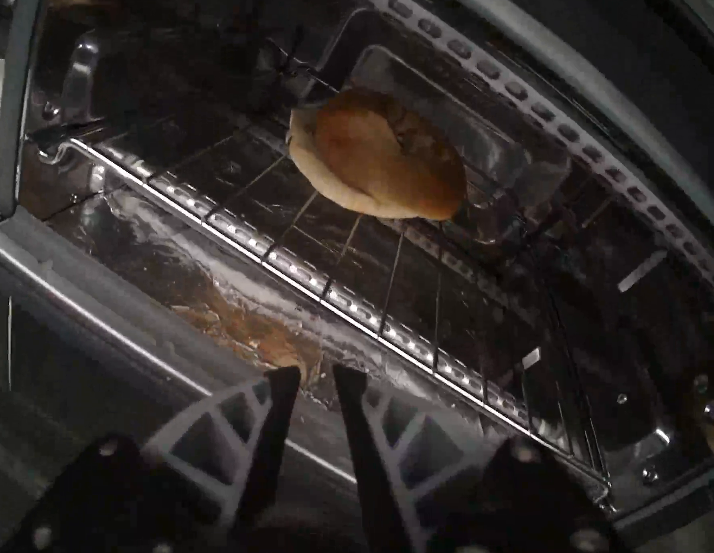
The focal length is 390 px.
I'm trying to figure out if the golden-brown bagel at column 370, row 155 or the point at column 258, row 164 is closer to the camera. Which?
golden-brown bagel at column 370, row 155
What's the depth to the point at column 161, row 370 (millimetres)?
144
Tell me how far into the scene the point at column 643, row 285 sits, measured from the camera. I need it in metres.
0.248
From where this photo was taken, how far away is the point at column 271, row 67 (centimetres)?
33.9
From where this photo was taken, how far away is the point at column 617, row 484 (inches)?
7.2
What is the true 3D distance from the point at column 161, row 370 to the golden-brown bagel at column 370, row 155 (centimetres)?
13.5
